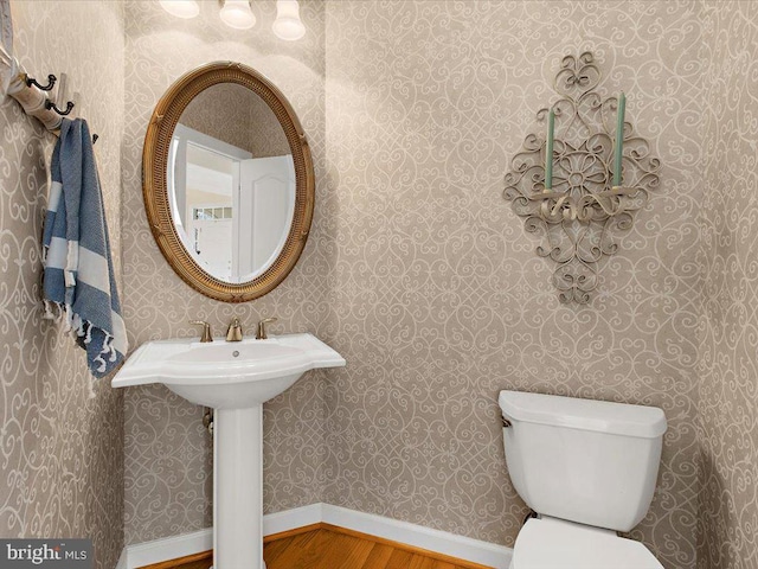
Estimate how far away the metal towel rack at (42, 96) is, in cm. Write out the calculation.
Endpoints: (0, 46), (75, 108)
Actual size ≈ 19.1 cm
Size in pixels = √((75 − 0)² + (108 − 46)²) = 97 px
Focal length ≈ 410 px
Distance = focal length × actual size ÷ size in pixels = 410 × 19.1 ÷ 97 = 80.7 cm
